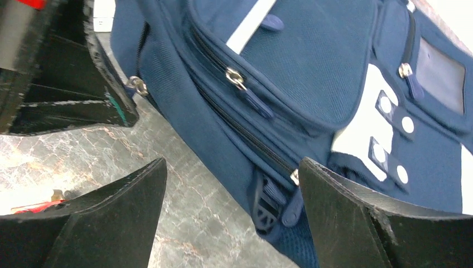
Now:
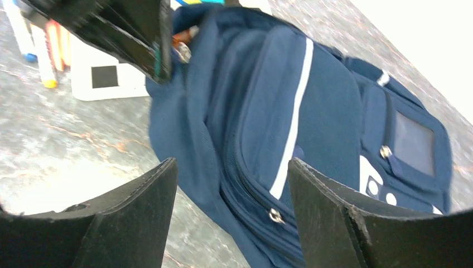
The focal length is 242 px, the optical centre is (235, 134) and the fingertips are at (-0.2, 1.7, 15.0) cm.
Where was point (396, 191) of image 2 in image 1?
[415, 118]
